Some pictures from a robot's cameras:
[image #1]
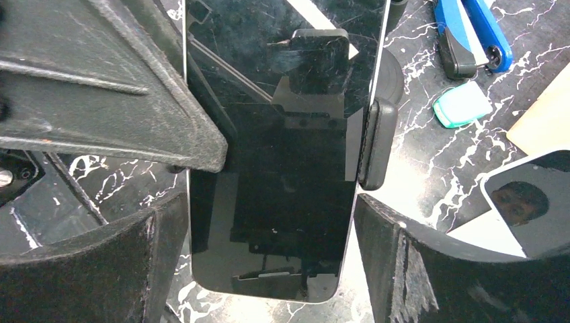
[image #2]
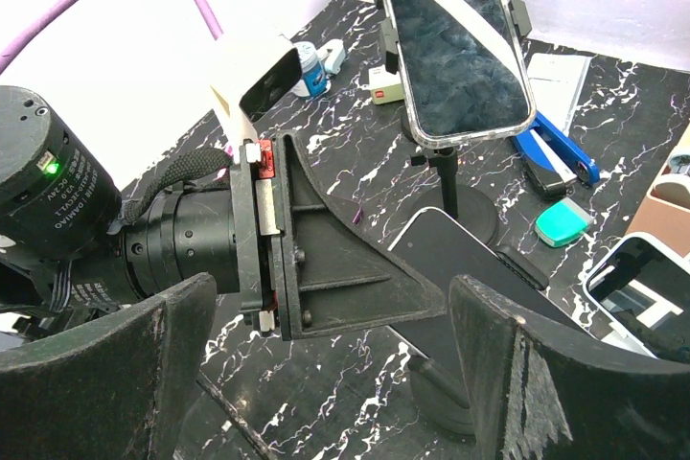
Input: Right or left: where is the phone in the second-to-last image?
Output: right
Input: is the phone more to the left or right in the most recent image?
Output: right
